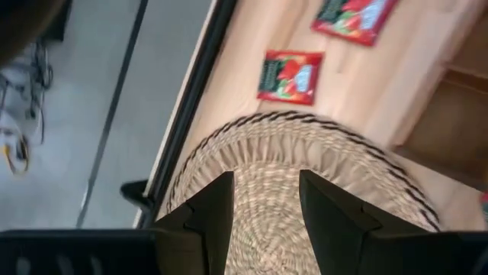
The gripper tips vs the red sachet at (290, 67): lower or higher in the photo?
lower

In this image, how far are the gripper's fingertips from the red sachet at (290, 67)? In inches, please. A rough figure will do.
9 in

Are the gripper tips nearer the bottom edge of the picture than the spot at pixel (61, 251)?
no

